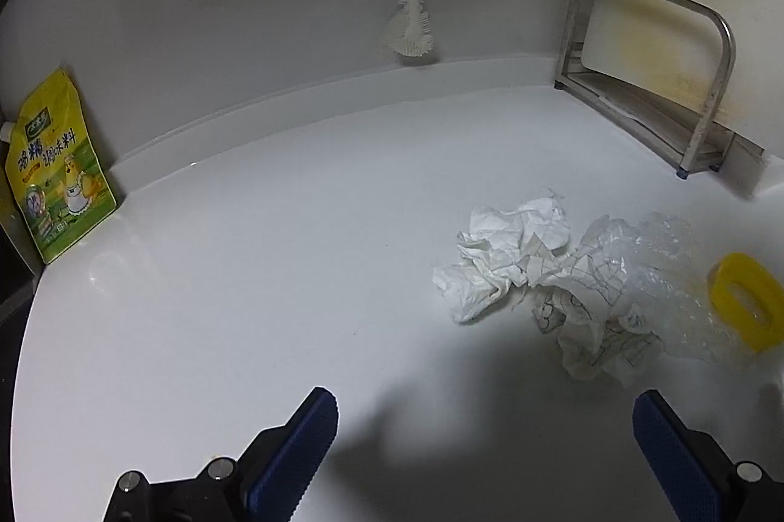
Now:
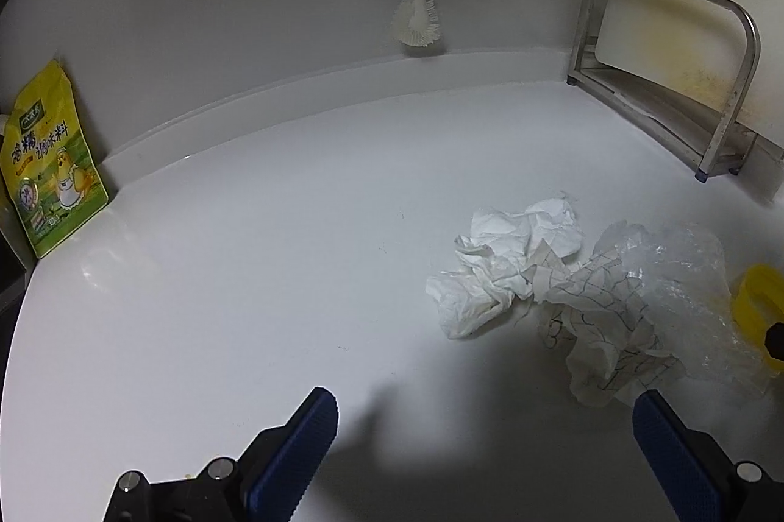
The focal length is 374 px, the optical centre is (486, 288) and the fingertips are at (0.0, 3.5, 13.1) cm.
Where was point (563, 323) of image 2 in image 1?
[554, 305]
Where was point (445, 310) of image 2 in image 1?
[451, 297]
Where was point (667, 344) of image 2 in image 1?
[647, 323]
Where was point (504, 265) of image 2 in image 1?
[501, 256]
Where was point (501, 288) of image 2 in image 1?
[499, 276]
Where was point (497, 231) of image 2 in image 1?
[493, 227]
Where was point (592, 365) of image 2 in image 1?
[581, 342]
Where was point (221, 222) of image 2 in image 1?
[232, 225]
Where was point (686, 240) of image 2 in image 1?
[663, 232]
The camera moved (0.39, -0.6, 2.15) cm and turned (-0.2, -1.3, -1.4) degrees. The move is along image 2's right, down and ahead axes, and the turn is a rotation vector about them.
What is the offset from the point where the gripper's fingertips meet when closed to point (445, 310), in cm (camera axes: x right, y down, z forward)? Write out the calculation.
Same point in image 1: (451, 297)
Lens distortion: small
Without the rotation = (451, 297) rotated by (0.2, 1.3, 1.4) degrees = (459, 295)
Disparity in y = 295 - 310 = -15 px
Pixels from centre = 295 - 288 = 7 px
Depth = (focal length × move down - pixels from centre × move ahead) / disparity = (374 × (-0.6) - 7 × 2.15) / (-15) = (-224.4 - 15.05) / (-15) = -239.45 / (-15) = 16.0 cm
Right of the camera = (x - centre x) × depth / focal length = (445 - 486) × 16.0 / 374 = -1.8 cm
Down from the camera = (y - centre y) × depth / focal length = (310 - 288) × 16.0 / 374 = 0.9 cm
From the fingertips = (right, down, depth) - fingertips = (-1.8, 0.9, 16.0) - (0.0, 3.5, 13.1) = (-1.8, -2.6, 2.9) cm
Is that point where the fingertips would close? no
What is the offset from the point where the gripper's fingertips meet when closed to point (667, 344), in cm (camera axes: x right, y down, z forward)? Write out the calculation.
Same point in image 1: (647, 323)
Lens distortion: too large to triangulate
Estimated depth ≈ 16.5 cm
Right of the camera ≈ 8.8 cm
Down from the camera ≈ 2.7 cm
From the fingertips = (right, down, depth) - fingertips = (8.8, 2.7, 16.5) - (0.0, 3.5, 13.1) = (8.8, -0.8, 3.4) cm
Is that point where the fingertips would close? no
